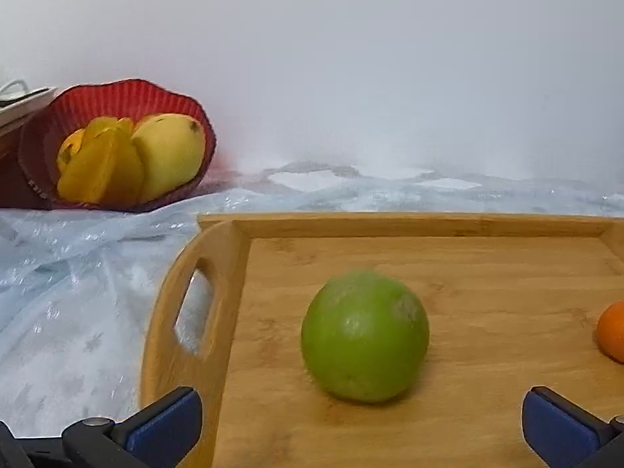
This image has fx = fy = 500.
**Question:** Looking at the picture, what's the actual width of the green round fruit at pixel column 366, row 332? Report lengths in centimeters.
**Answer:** 5.5 centimeters.

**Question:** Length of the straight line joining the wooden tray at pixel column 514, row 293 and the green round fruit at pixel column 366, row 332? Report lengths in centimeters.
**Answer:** 15.7 centimeters.

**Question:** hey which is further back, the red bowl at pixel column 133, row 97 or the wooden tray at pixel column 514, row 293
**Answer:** The red bowl.

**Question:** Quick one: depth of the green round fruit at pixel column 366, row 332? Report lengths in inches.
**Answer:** 8.1 inches.

